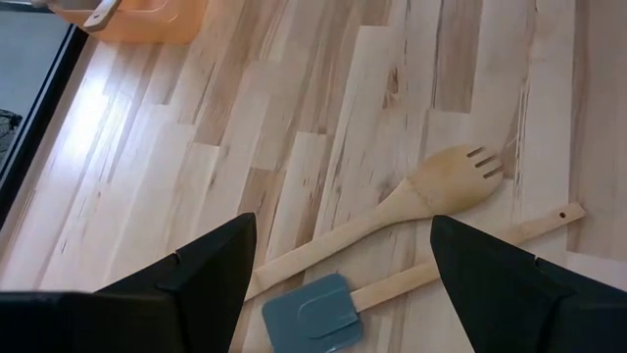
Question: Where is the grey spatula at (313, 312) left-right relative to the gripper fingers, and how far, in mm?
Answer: left: 12mm

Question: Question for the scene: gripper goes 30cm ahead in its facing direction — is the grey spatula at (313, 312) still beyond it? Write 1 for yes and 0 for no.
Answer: 0

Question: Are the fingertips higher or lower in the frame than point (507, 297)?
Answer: higher

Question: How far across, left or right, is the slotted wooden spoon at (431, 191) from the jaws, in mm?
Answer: right: 98mm

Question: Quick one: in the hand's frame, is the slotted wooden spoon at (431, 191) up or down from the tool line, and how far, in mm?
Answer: down: 57mm

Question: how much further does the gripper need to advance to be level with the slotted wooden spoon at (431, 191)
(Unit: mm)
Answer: ~179mm

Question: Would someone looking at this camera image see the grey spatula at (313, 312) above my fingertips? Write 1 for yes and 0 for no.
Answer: 0

